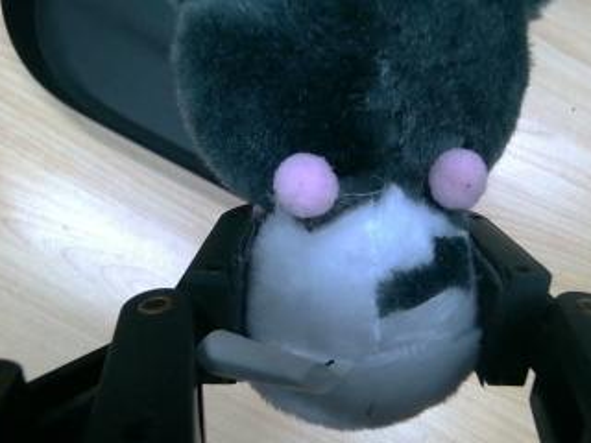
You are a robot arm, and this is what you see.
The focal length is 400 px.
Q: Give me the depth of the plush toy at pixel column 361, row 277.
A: ~6.9 centimetres
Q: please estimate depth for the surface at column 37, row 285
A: ~29.0 centimetres
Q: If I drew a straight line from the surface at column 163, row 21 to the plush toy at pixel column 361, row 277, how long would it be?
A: ~26.9 centimetres
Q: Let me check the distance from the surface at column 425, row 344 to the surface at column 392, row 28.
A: ~5.3 centimetres
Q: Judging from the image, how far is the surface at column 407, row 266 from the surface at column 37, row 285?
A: ~30.0 centimetres
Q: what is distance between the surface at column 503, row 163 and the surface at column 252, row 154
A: ~25.4 centimetres
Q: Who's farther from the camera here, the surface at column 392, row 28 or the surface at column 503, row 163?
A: the surface at column 503, row 163
